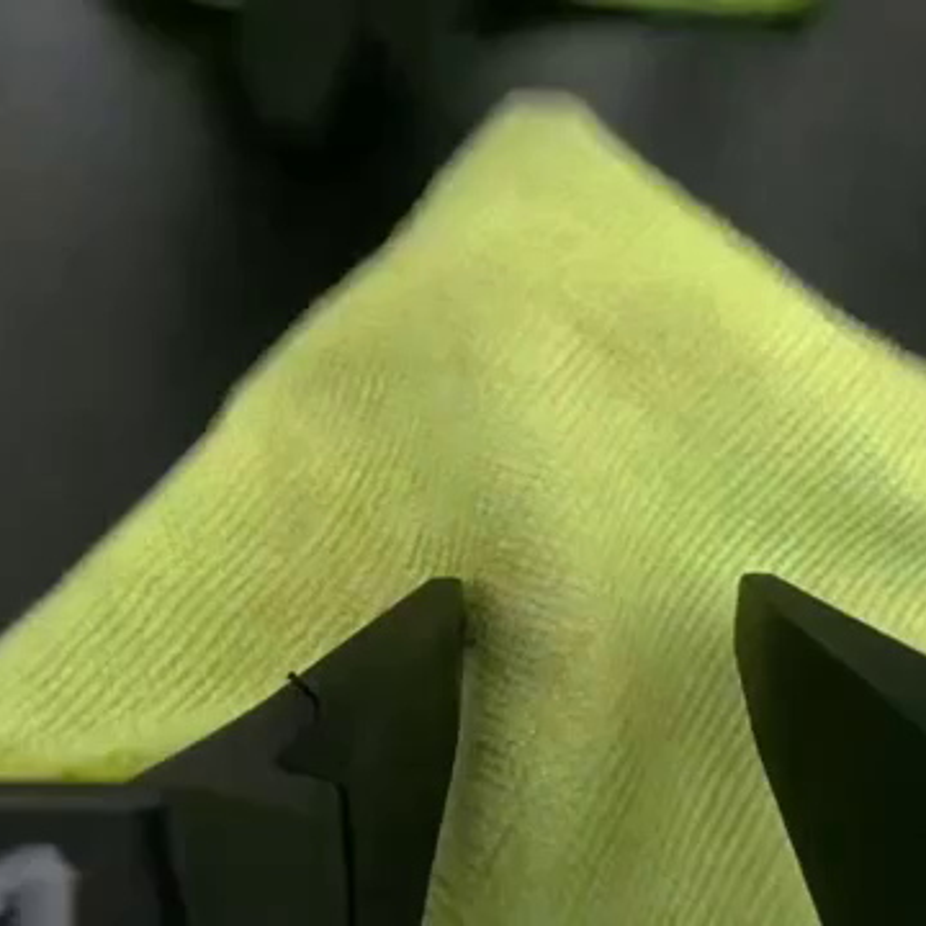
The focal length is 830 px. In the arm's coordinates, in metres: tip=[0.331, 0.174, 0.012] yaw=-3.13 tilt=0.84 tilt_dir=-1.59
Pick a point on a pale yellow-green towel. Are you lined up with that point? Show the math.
Pale yellow-green towel: pixel (574, 415)
Spot straight below the gripper: (587, 632)
Gap right in the picture ≈ -0.001 m
Gap up in the picture ≈ 0.034 m
Picture right, in the arm's axes = (cos(yaw), sin(yaw)) = (cos(-3.13), sin(-3.13)) = (-1.000, -0.012)
Picture up, in the arm's axes = (-sin(yaw), cos(yaw)) = (0.012, -1.000)
Move = gap right × picture right + gap up × picture up = -0.001 × (-1.000, -0.012) + 0.034 × (0.012, -1.000) = (0.001, -0.034) m
New position = tip + move = (0.331, 0.174) + (0.001, -0.034) = (0.332, 0.140) m
Distance to move = √(0.001² + (-0.034)²) = 0.034 m
Lined up (within 0.02 m)? 0.034 ≥ 0.02, so no
